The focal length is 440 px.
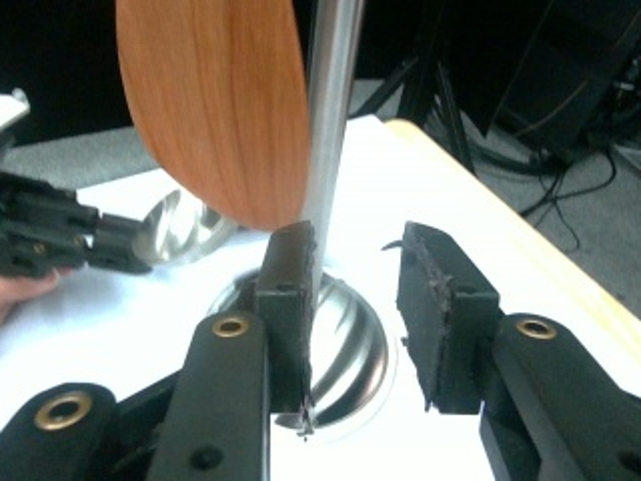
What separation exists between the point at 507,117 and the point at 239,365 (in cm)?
171.9

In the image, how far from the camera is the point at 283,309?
7.3 centimetres

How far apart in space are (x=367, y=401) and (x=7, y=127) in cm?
27.9

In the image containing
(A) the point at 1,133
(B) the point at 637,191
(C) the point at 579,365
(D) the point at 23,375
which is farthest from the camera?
(B) the point at 637,191

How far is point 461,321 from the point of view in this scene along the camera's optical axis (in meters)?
0.07

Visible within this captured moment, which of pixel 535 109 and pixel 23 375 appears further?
pixel 535 109

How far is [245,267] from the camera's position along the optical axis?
0.37 metres

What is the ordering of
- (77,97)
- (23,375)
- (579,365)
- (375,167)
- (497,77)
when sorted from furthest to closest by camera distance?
1. (497,77)
2. (77,97)
3. (375,167)
4. (23,375)
5. (579,365)

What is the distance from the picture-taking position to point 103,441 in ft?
0.17

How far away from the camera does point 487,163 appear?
1.56 m

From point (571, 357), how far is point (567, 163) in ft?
5.70

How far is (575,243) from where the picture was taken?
1.34 m

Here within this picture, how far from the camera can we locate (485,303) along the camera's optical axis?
0.07 m

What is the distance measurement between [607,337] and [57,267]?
0.41 meters

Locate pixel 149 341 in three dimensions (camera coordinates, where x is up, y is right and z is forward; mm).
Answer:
(-74, -126, 317)

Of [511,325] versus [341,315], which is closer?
[511,325]

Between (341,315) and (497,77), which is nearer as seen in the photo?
(341,315)

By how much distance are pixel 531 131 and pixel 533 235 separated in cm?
123.9

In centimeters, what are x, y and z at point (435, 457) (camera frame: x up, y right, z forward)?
(-14.2, 7.5, 28.4)

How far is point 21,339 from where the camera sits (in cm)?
30.8

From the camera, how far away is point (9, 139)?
0.24 m

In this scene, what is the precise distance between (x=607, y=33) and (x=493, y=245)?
3.898 ft

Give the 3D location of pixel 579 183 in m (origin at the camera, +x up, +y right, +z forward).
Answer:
(0.202, 0.918, 1.547)
